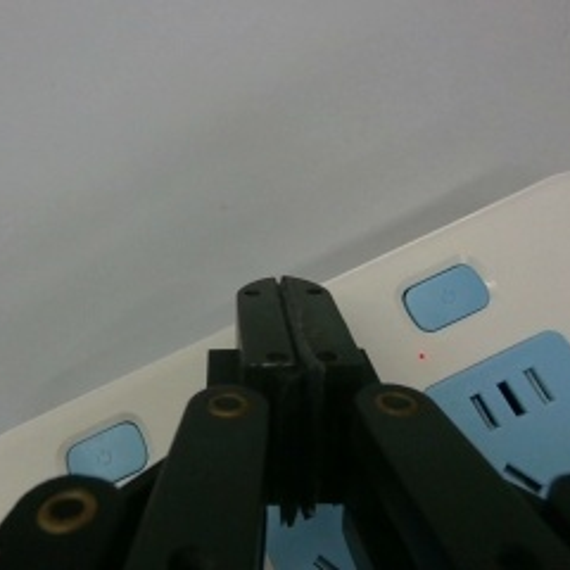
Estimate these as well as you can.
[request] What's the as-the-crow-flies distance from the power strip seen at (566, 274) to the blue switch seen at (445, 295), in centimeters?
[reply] 2.7
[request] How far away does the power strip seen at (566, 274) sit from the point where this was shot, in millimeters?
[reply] 116
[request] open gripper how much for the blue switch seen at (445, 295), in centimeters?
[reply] 1.2
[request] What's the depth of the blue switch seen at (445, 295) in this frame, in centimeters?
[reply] 11.7
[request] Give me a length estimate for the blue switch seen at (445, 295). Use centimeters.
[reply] 1.9
